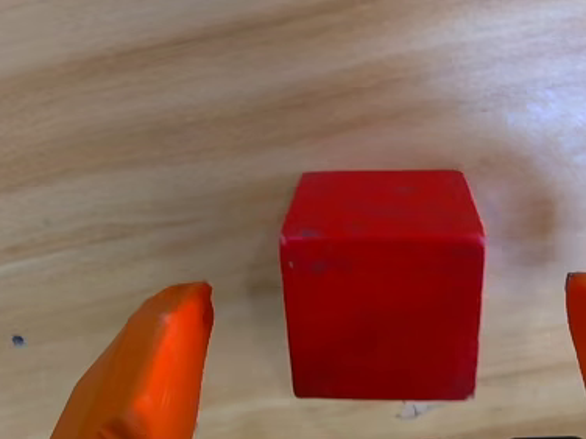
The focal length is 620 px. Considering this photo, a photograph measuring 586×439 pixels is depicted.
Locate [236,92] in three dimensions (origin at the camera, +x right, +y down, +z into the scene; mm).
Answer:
(-13, -30, 150)

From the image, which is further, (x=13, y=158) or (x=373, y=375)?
(x=13, y=158)

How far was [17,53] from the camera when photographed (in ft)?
0.504

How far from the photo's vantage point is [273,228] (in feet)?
0.533

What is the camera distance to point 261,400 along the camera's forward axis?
0.606 feet

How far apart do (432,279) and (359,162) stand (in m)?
0.045

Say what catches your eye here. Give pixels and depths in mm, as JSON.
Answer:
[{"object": "red cube", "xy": [384, 280], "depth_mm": 119}]

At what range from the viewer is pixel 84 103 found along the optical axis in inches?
6.15

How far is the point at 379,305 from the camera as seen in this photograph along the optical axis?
12.1cm

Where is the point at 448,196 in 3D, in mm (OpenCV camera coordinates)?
(34, -5, 133)

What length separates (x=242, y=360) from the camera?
0.591ft

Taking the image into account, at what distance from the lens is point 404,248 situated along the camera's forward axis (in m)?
0.116

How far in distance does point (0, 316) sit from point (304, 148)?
10.4cm

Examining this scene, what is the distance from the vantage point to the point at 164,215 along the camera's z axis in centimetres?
16.5

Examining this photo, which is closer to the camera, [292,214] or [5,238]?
[292,214]

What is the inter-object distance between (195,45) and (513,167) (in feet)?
0.266

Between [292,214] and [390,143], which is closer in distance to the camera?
[292,214]
